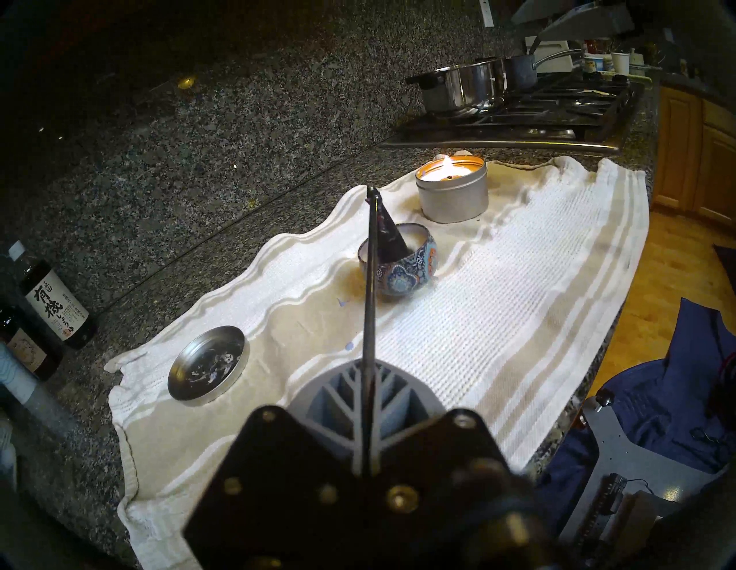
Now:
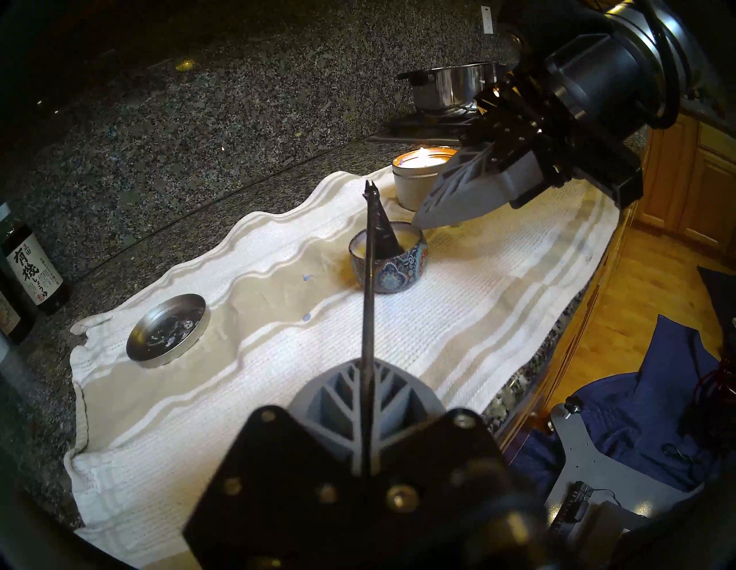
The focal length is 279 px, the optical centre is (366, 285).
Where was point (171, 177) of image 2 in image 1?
[189, 202]
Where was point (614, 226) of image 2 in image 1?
[647, 227]
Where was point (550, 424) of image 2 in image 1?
[582, 418]
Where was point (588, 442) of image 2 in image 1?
[620, 433]
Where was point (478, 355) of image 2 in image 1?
[534, 381]
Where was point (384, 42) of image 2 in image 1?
[388, 46]
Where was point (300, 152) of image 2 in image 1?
[314, 165]
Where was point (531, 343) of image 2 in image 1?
[582, 363]
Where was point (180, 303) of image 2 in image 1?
[217, 335]
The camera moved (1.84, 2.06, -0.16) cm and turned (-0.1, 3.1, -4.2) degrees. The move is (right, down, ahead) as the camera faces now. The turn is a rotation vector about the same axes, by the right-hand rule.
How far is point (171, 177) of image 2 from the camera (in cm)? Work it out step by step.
Match in image 1: (189, 202)
Lens distortion: too large to triangulate
Depth by eye: about 48.5 cm
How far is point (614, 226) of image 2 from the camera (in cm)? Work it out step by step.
Match in image 1: (647, 227)
Lens distortion: too large to triangulate
Depth by eye: about 22.2 cm
